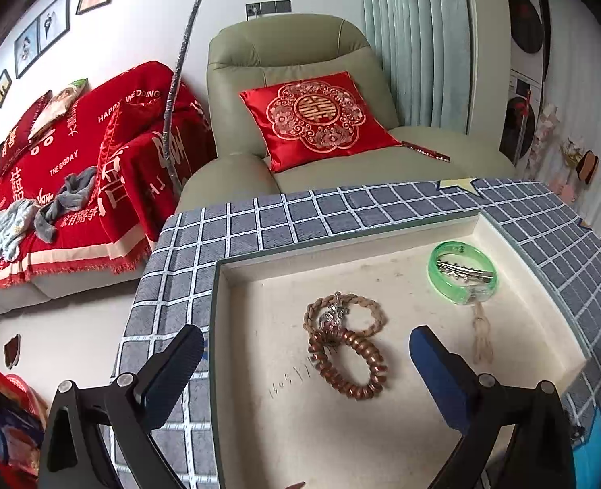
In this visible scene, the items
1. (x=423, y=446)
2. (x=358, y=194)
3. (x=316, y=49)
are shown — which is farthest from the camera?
(x=316, y=49)

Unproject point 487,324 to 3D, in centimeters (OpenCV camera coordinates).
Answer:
(16.0, 6.7, 16.1)

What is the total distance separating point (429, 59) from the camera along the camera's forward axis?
698mm

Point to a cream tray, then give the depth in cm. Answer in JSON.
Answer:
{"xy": [384, 444], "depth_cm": 11.3}

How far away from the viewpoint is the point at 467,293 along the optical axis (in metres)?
0.177

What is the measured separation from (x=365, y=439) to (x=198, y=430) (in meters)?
0.118

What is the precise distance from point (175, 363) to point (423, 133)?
947mm

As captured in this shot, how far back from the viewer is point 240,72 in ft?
2.553

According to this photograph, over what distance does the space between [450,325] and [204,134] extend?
1265 mm

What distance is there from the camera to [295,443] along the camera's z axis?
0.122m

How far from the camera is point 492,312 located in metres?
0.169

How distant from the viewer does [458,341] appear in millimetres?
158

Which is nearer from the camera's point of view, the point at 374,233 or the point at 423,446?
the point at 423,446

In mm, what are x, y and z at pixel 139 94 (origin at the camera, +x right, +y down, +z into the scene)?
(-810, -760, 884)

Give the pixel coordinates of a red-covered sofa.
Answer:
[56,139]

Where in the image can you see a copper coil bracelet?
(350, 363)

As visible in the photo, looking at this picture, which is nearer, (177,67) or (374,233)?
(374,233)

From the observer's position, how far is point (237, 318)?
20.0cm

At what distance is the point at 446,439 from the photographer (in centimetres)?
10.4

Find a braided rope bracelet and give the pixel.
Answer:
[344,314]

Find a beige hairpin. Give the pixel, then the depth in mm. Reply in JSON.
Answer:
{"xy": [481, 335], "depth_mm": 155}

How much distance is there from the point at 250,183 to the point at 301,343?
0.443 m

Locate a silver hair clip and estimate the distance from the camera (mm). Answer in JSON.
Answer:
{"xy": [465, 270], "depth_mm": 197}
